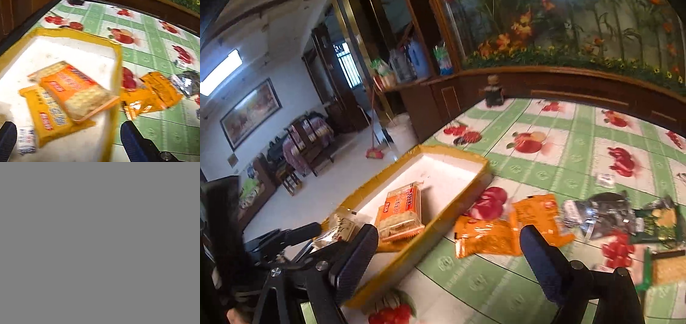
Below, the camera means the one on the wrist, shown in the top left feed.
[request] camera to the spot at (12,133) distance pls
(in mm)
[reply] 93 mm.
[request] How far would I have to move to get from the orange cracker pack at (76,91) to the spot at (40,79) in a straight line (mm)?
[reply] 56 mm.
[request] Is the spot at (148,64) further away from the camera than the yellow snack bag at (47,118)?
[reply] Yep.
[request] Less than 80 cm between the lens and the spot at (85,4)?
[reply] Yep.
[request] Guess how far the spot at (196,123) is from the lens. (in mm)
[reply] 273 mm.
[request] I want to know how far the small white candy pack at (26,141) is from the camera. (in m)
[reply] 0.167 m.
